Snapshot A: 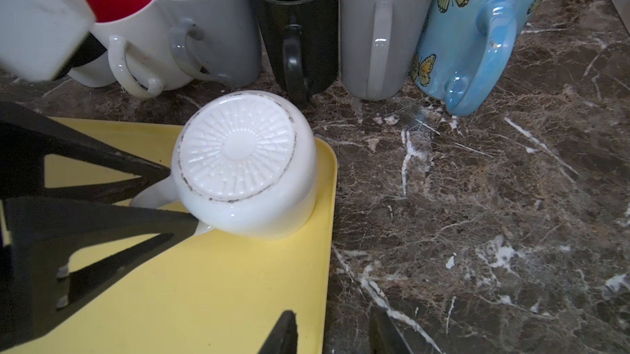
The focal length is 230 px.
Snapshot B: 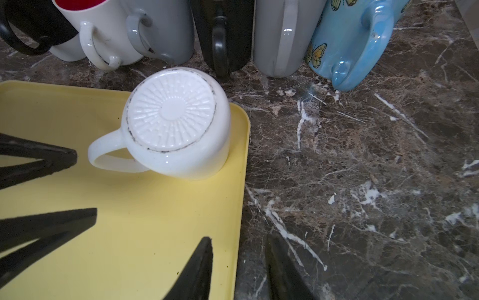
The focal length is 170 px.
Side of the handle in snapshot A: right.
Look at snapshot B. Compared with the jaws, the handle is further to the left in the image.
